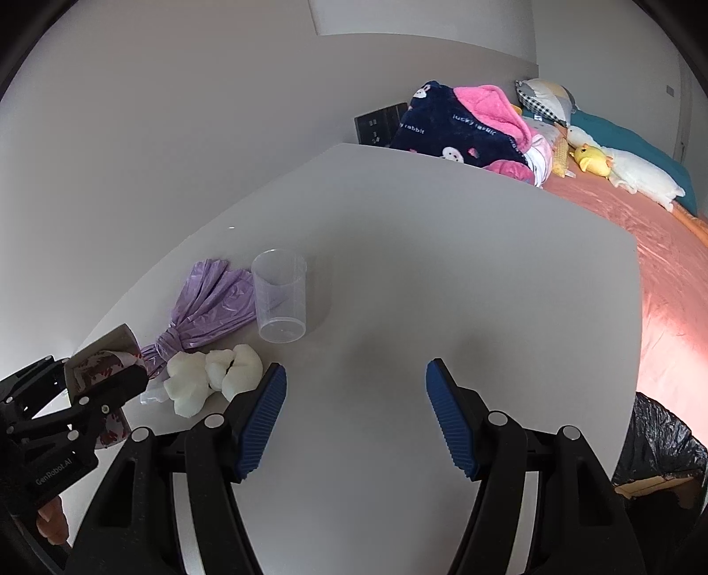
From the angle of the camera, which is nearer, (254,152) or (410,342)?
(410,342)

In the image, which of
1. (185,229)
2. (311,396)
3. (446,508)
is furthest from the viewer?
(185,229)

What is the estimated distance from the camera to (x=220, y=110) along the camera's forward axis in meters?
0.26

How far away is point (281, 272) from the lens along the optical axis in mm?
200

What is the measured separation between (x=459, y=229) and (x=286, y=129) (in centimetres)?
31.0

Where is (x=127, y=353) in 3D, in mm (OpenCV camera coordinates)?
(-137, 33, 118)

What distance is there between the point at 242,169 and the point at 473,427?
15.82 inches

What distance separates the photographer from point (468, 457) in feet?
0.22

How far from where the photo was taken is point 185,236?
318mm

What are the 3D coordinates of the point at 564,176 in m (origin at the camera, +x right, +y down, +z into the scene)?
(0.852, -0.497, 0.776)

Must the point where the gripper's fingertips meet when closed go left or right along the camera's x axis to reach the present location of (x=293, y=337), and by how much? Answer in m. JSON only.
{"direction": "left", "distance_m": 0.045}

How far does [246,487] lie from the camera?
121mm

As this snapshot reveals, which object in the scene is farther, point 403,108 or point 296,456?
point 403,108

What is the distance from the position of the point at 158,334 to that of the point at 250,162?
0.27m

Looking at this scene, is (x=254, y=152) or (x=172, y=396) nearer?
(x=172, y=396)

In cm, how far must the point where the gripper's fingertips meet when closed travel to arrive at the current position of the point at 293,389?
5.6

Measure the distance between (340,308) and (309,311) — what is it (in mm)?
23

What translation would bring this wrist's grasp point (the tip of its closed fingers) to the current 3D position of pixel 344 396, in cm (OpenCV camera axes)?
(-0.8, 2.2, 2.4)

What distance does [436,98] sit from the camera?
0.40 metres

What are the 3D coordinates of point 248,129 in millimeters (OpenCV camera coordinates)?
(-152, -241, 310)

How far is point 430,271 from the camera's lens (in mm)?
205

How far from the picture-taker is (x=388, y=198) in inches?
11.11

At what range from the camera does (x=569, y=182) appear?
74.2 centimetres

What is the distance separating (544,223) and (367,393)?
237 mm

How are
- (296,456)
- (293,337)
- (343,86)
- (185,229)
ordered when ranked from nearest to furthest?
(296,456) < (293,337) < (185,229) < (343,86)

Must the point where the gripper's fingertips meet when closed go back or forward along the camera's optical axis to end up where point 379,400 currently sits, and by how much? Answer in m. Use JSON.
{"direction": "forward", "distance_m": 0.019}

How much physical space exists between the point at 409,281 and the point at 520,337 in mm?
92
